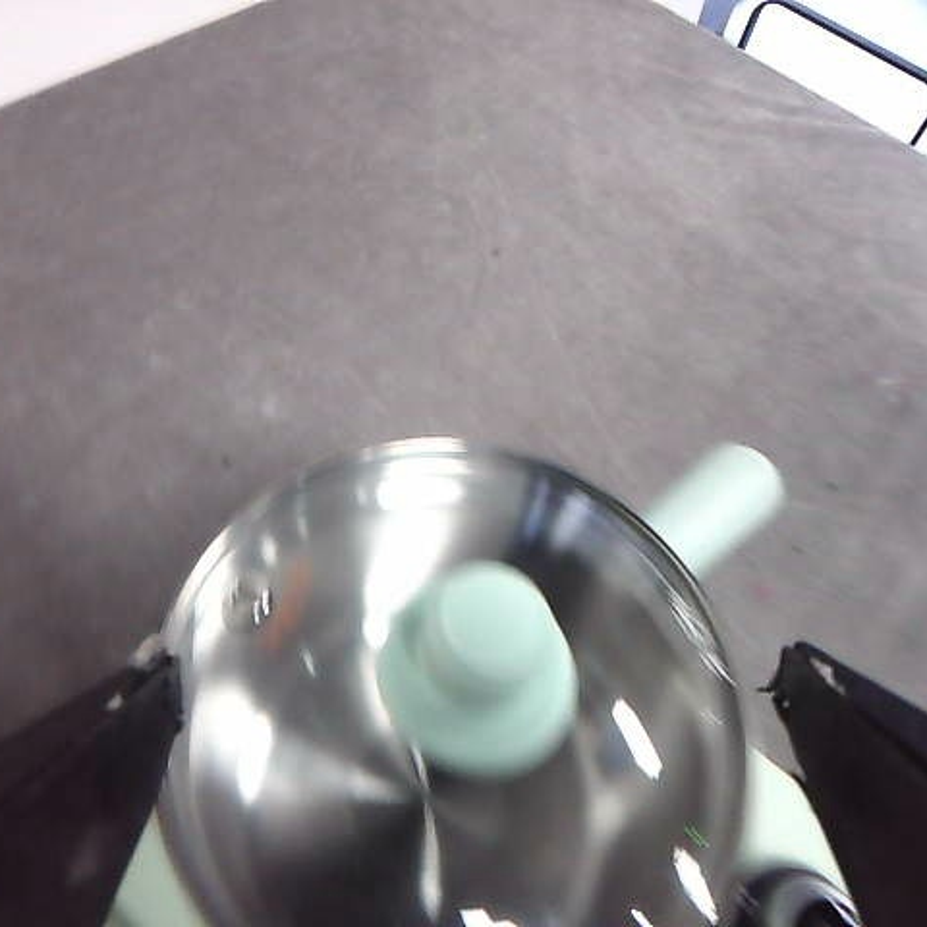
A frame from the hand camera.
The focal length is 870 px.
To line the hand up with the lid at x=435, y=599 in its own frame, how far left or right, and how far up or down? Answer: 0.5 in left, 1.2 in down
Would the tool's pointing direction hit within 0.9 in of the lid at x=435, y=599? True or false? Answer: false
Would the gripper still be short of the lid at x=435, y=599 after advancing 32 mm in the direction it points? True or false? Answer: true
